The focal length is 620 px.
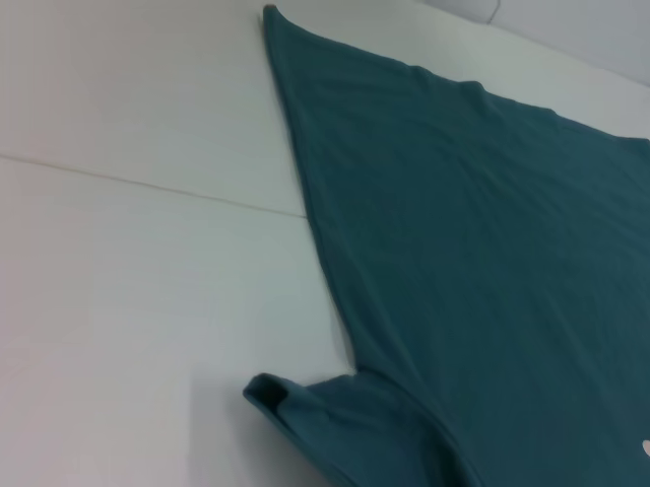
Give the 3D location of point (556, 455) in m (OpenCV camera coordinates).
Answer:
(0.123, 0.108, 0.325)

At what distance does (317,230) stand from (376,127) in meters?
0.176

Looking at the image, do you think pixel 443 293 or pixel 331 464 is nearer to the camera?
pixel 331 464

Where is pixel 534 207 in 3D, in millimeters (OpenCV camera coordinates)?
(190, -35, 547)

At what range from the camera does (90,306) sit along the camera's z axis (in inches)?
10.98

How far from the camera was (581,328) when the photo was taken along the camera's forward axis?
0.429 m

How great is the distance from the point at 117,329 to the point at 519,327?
0.825 ft

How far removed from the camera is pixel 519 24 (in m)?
0.996

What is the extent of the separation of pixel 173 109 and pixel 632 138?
0.623m

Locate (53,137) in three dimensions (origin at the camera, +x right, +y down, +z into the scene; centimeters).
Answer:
(-15.1, -6.3, 35.6)

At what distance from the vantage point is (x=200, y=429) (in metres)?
0.255

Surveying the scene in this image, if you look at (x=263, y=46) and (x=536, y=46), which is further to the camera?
(x=536, y=46)

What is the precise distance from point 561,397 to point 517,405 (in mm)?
39

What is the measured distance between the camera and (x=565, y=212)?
0.563 meters

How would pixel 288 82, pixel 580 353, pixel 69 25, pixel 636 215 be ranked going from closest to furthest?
1. pixel 580 353
2. pixel 69 25
3. pixel 288 82
4. pixel 636 215

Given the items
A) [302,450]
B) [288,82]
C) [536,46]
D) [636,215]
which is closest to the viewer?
[302,450]

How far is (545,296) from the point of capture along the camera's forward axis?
0.442 meters

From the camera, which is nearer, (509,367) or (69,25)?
(509,367)

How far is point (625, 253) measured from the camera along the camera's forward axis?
552 millimetres

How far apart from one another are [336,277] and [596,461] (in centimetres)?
17.1

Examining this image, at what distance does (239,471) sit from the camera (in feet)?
0.816

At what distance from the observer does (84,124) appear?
14.83 inches

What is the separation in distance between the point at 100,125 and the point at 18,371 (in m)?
0.188
